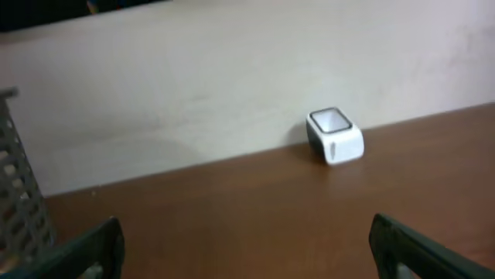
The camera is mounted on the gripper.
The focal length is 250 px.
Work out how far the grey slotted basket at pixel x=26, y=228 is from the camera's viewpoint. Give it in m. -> Roughly 0.331 m from the viewpoint.
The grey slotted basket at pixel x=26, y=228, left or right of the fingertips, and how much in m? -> 0.295 m left or so.
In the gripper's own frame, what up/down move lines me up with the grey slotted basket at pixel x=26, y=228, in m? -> You'd move 0.179 m down.
